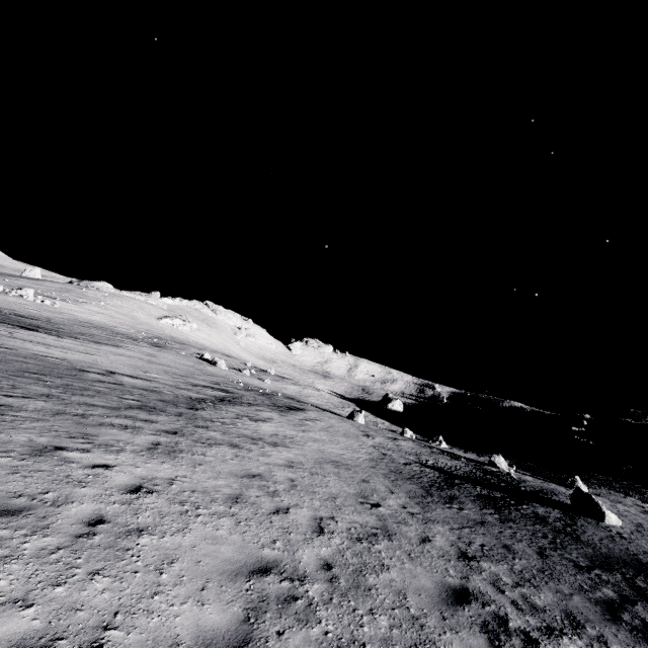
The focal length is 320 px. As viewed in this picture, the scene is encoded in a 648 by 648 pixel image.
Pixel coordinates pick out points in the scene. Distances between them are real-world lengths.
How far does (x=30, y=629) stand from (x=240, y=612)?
2321 mm

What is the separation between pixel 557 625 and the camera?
20.9 feet

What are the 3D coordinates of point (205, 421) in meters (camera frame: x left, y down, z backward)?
(4.91, 4.03, -13.38)

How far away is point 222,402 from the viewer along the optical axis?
1856cm

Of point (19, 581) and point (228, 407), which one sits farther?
point (228, 407)

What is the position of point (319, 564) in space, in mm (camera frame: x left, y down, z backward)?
(87, 4584, -6176)

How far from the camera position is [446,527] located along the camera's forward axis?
10281 millimetres

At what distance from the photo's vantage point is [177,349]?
4722 cm

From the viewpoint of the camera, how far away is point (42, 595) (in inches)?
146

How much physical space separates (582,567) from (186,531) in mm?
11315

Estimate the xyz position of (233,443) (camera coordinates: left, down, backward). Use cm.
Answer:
(330, 437, -1181)

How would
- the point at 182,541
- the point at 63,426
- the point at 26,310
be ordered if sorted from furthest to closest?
the point at 26,310
the point at 63,426
the point at 182,541

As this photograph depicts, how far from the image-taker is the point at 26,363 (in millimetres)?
13336

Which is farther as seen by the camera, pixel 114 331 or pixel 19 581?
pixel 114 331

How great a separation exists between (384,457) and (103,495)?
589 inches

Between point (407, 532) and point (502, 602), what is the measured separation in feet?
8.86

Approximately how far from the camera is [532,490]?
18.5 metres

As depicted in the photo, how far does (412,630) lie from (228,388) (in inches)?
872

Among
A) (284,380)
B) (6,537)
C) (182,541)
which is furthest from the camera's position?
(284,380)

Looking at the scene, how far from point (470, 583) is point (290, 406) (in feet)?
64.7

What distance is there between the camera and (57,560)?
4254 mm

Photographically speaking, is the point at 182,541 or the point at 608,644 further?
the point at 608,644

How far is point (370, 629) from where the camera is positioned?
15.8 ft
